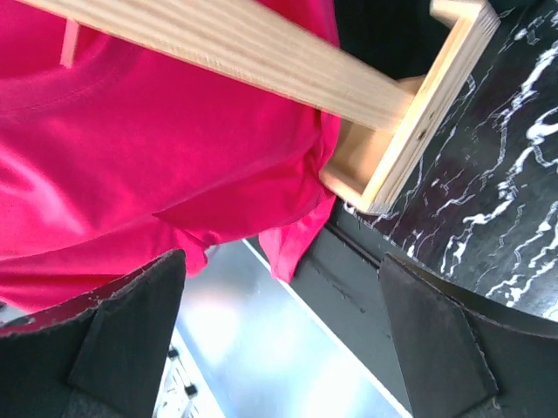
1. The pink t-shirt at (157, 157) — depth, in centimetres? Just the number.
24.8
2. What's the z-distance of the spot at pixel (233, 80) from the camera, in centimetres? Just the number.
27.4
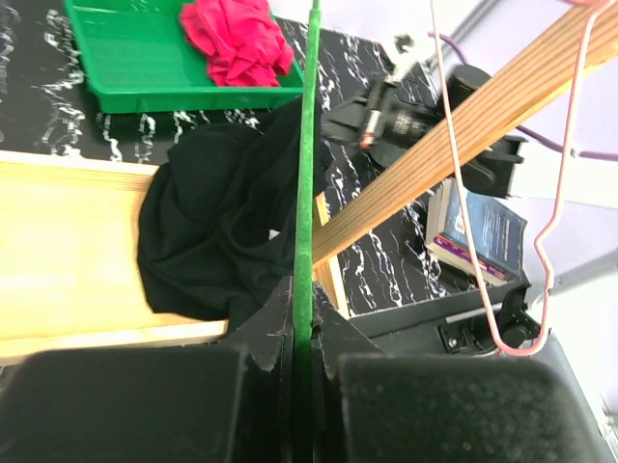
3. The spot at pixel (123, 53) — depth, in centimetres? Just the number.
62.9
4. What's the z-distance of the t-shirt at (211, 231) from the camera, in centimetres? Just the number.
51.6
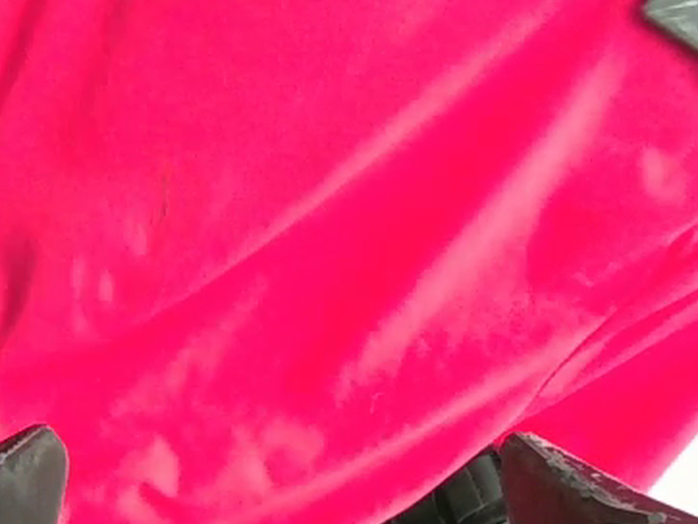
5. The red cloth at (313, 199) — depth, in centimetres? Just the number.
29.9
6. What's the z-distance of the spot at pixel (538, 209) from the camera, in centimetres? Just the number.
29.6
